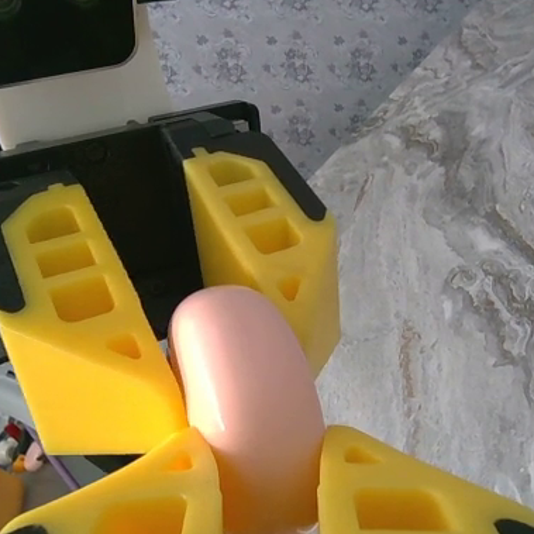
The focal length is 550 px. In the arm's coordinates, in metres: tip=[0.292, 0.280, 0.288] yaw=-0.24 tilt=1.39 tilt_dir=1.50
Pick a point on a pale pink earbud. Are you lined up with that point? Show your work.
Pale pink earbud: at (247, 378)
Going straight down, the gripper lands at: (268, 461)
Offset right in the picture ≈ 0.010 m (as if seen from straight overhead; perspective puts the point's pixel left of the landing spot)
Offset up in the picture ≈ 0.004 m
Picture right, in the arm's axes = (cos(yaw), sin(yaw)) = (cos(-0.24), sin(-0.24)) = (0.971, -0.238)
Picture up, in the arm's axes = (-sin(yaw), cos(yaw)) = (0.238, 0.971)
Move = offset right × picture right + offset up × picture up = 0.010 × (0.971, -0.238) + 0.004 × (0.238, 0.971) = (0.011, 0.002) m
Goal = tip + move = (0.292, 0.280) + (0.011, 0.002) = (0.303, 0.282) m
Distance to move = √(0.011² + 0.002²) = 0.011 m
Lined up (within 0.02 m)? 0.011 < 0.02, so yes
